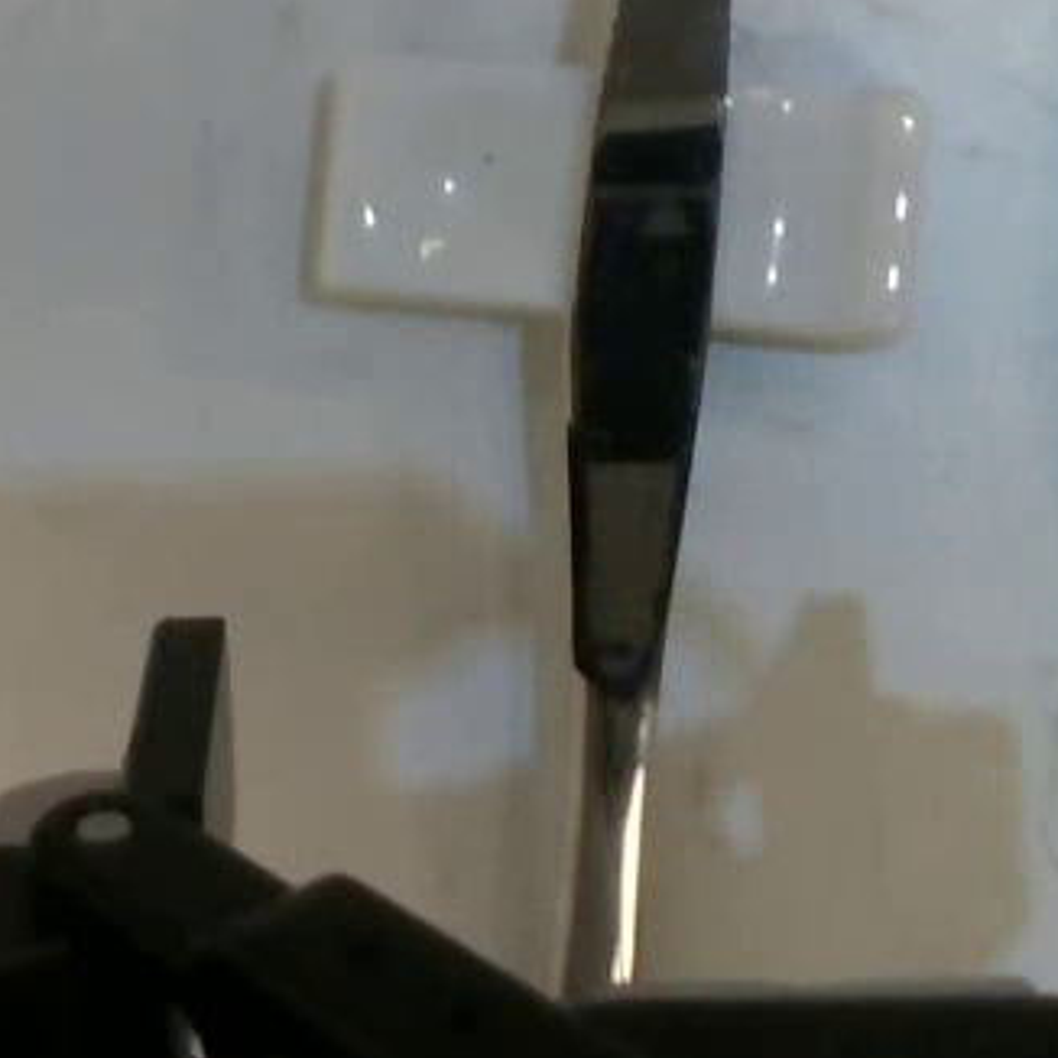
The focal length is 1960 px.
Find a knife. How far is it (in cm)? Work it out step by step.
Pixel: (653, 199)
Edges: (572, 348), (701, 360)
Size in the image = √((701 − 572)² + (360 − 348)²) = 130 px
Real size ≈ 1.6 cm
Depth = focal length × real size / size in the image = 1960 × 1.6 / 130 = 24.1 cm
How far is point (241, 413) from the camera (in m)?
0.266
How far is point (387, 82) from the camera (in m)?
0.253
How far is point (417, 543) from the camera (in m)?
0.263
